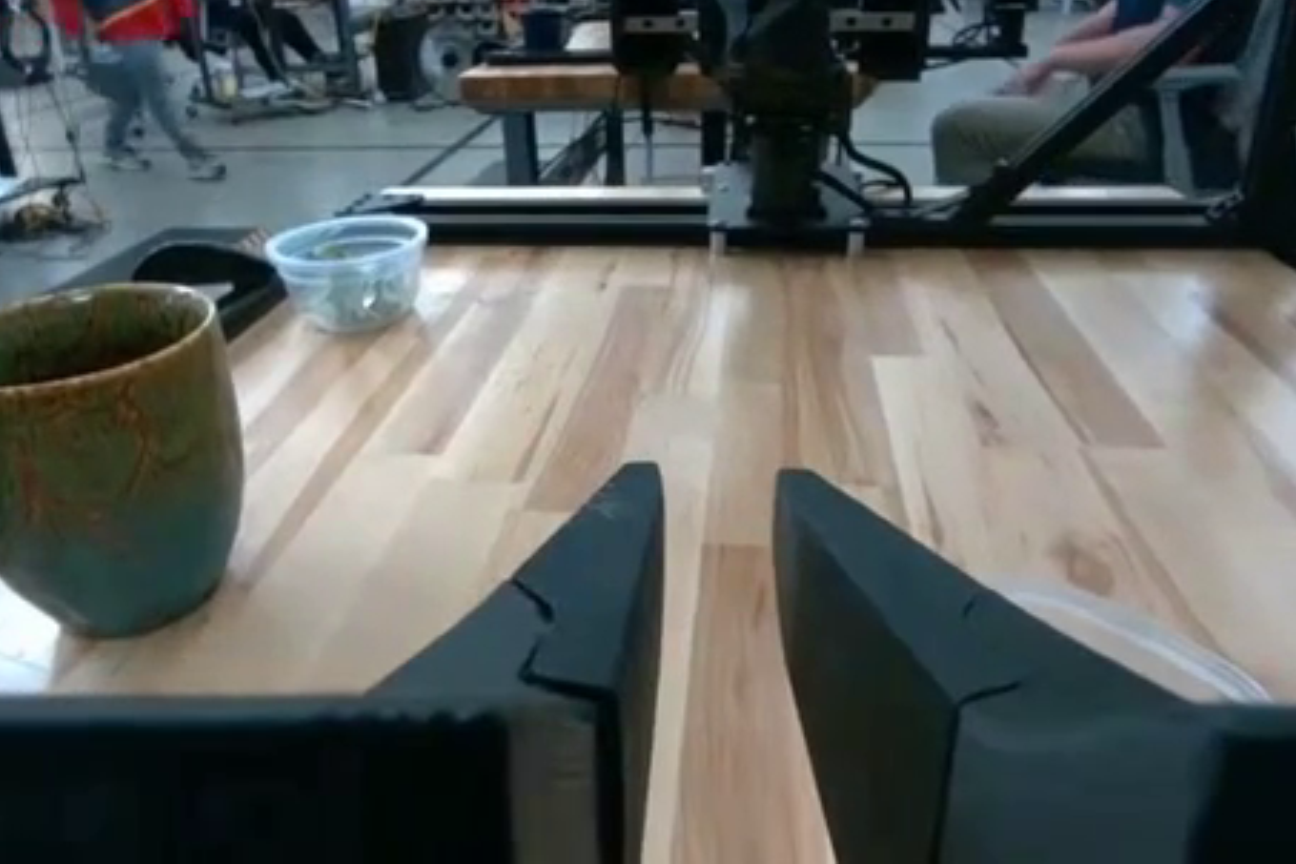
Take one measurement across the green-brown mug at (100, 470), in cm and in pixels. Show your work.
True size ≈ 13.5 cm
Edge pixels: (43, 299), (153, 627)
Size in pixels = √((153 - 43)² + (627 - 299)²) = 346 px
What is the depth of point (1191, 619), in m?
0.34
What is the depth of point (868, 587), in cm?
7.8
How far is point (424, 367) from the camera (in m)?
0.56
